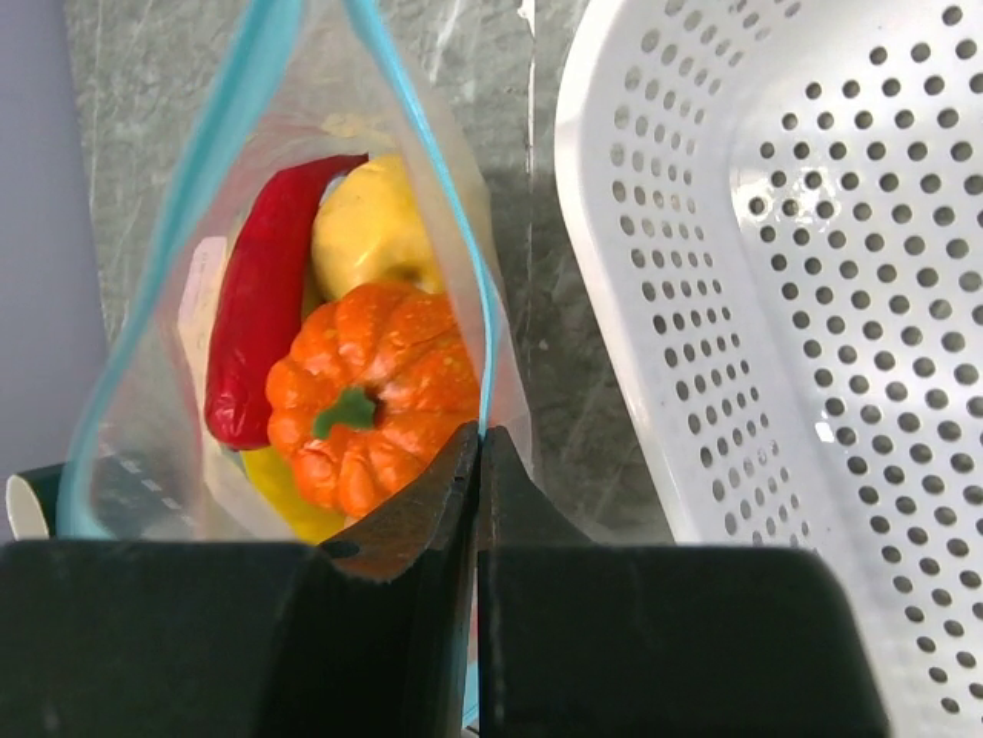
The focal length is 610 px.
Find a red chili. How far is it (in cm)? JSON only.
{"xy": [263, 308], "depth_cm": 22.0}
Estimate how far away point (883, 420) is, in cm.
22.2
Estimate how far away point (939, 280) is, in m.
0.206
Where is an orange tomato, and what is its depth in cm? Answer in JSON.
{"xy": [370, 400], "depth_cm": 17.9}
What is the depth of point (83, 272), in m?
0.604
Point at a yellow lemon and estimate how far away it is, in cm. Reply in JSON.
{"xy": [377, 223], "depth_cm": 21.5}
